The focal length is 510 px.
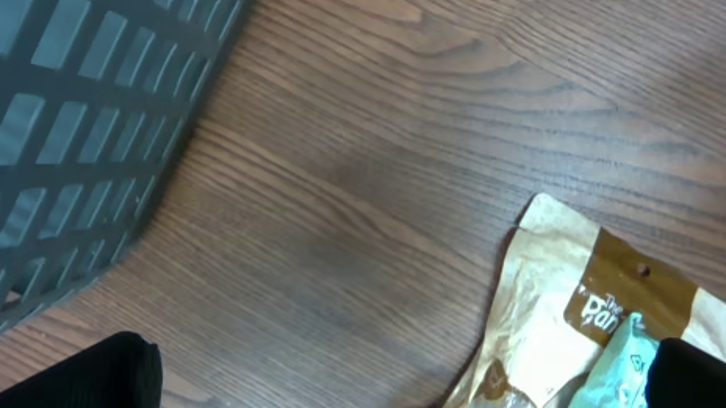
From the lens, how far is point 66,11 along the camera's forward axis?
0.17 metres

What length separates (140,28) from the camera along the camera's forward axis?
0.21m

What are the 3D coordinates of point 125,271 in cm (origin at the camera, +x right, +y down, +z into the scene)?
(-15.8, 4.5, 35.2)

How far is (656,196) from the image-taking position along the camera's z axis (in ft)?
0.98

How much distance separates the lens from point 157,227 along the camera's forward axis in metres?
0.35

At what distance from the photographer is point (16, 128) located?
0.17 m

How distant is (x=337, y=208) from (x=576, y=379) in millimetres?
172

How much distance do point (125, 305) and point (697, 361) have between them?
35.0 centimetres

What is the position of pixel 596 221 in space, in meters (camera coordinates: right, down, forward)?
(0.144, 0.011, 0.304)

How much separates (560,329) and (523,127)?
0.397ft

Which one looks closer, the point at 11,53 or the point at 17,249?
the point at 11,53

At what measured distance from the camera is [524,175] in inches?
12.14

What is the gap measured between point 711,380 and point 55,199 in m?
0.23

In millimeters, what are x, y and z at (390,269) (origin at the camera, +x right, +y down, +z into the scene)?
(18, 41, 325)

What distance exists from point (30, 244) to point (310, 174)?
0.16 m

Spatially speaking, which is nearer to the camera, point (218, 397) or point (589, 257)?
point (589, 257)

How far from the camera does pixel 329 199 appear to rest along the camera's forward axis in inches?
12.90

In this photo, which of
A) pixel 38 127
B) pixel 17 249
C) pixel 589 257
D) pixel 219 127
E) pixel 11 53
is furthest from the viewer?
pixel 219 127

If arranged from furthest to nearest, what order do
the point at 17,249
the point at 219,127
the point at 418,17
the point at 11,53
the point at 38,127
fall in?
the point at 219,127 > the point at 418,17 > the point at 17,249 > the point at 38,127 > the point at 11,53

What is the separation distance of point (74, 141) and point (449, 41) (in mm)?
212

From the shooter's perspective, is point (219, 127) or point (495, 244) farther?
point (219, 127)

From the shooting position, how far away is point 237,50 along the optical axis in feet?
1.08

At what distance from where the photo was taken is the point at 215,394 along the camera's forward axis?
348mm
